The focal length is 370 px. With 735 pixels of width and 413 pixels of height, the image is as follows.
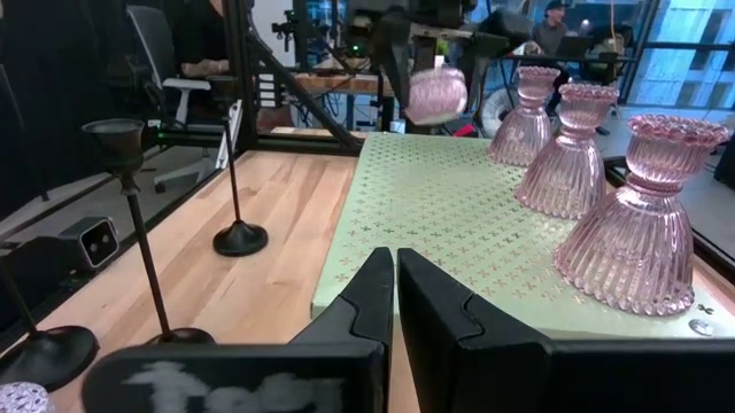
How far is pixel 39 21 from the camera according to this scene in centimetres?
224.2

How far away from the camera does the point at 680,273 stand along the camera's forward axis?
193mm

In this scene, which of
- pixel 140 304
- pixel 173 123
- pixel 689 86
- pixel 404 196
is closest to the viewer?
pixel 404 196

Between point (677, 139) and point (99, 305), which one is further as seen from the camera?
point (99, 305)

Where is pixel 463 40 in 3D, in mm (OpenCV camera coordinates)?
(97, -164, 371)

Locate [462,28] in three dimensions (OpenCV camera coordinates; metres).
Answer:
(0.095, -0.176, 0.369)

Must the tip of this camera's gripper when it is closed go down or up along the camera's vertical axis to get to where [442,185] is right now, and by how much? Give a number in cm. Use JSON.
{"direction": "up", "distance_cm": 3.6}

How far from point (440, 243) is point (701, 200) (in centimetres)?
333.3

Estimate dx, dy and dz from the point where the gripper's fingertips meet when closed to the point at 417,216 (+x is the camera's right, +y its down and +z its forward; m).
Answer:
(0.027, -0.011, 0.167)

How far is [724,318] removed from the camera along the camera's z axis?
7.55 inches

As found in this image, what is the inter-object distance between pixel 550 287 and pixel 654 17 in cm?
490.5

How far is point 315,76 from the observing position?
69.13 inches

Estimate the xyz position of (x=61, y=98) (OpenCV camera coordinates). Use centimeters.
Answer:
(-199.9, -70.5, 242.4)

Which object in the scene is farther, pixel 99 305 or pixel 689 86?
pixel 689 86

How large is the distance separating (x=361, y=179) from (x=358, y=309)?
267 mm

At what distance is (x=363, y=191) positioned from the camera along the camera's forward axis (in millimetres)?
310

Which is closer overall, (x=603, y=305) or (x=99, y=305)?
(x=603, y=305)

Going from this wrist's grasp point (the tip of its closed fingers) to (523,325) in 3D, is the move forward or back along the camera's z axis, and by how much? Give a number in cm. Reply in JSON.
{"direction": "back", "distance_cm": 4.5}

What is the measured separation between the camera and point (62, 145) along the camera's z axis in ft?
8.104

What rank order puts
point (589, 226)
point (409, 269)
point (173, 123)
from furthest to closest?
point (173, 123) > point (589, 226) > point (409, 269)

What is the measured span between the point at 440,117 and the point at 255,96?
1.755 ft

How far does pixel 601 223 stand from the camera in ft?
0.672

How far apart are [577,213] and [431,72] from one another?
0.554 ft

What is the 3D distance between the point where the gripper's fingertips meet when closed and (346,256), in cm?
12.1

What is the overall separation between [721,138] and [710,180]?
379.9 centimetres

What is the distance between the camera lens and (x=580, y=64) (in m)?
3.556

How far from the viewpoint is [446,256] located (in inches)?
9.14
